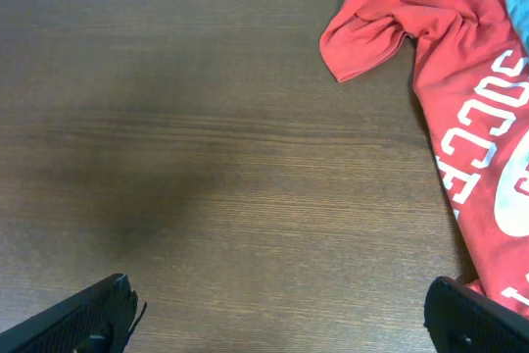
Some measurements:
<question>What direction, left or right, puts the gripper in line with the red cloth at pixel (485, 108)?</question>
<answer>Right.</answer>
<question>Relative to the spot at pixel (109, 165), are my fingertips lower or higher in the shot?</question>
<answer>Lower.</answer>
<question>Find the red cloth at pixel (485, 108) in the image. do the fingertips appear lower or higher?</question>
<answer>Lower.</answer>
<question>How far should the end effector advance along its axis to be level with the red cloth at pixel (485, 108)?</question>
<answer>10.0in.</answer>
